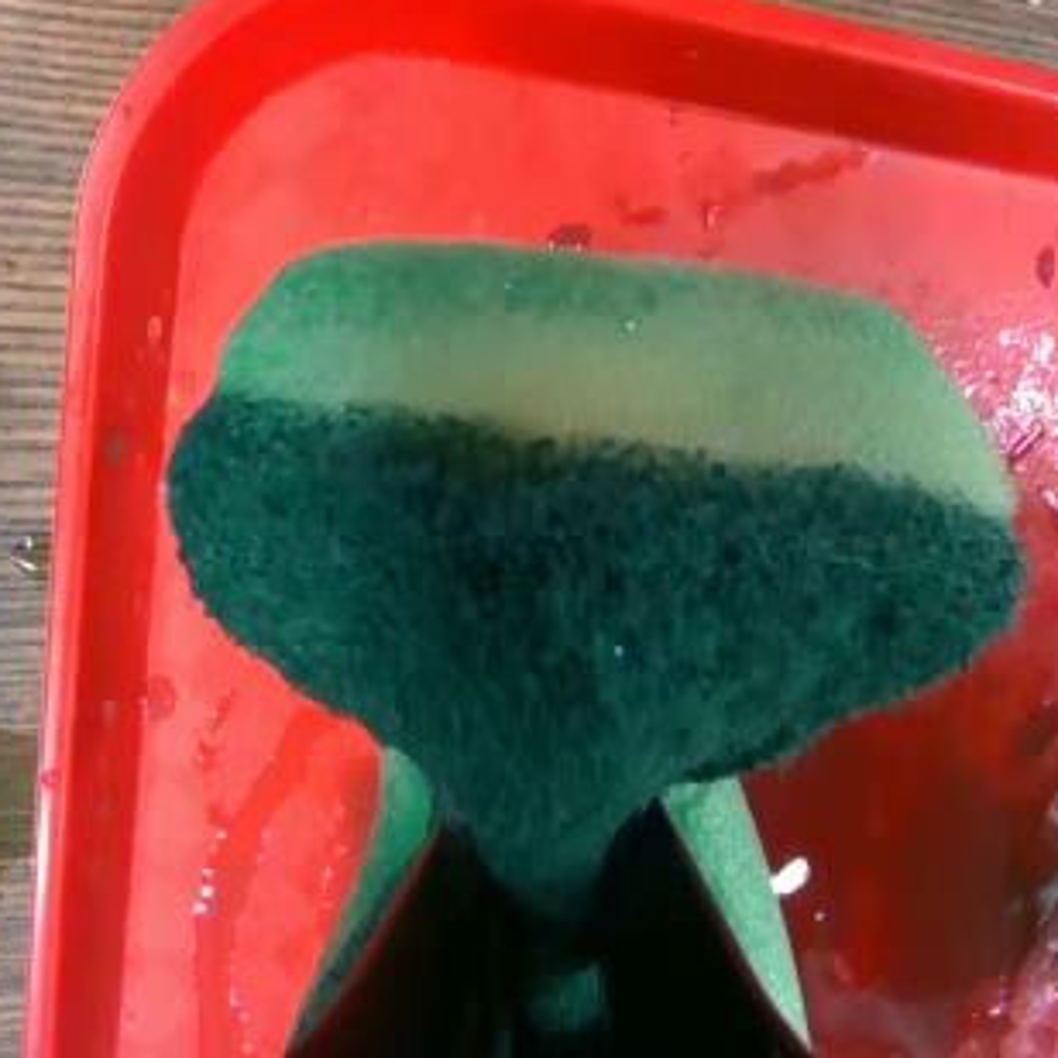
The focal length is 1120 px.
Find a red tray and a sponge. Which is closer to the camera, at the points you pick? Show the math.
Red tray: pixel (448, 84), depth ≈ 16.9 cm
Sponge: pixel (595, 489), depth ≈ 6.9 cm
Depths: 6.9 < 16.9
Closer to the camera: sponge
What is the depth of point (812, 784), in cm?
22.2
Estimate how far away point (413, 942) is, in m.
0.066
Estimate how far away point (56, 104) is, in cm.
15.7
